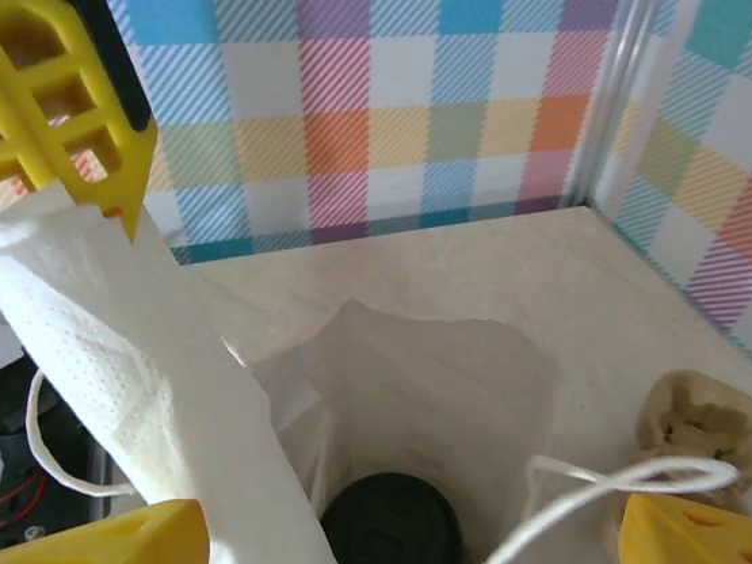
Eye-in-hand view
The vertical direction in the picture that takes the white napkin at (x=103, y=311) to the round black lid is down.
With respect to the fingertips, the round black lid shows up on the left side of the frame.
compared to the white napkin at (x=103, y=311), the round black lid is more to the right in this shot.
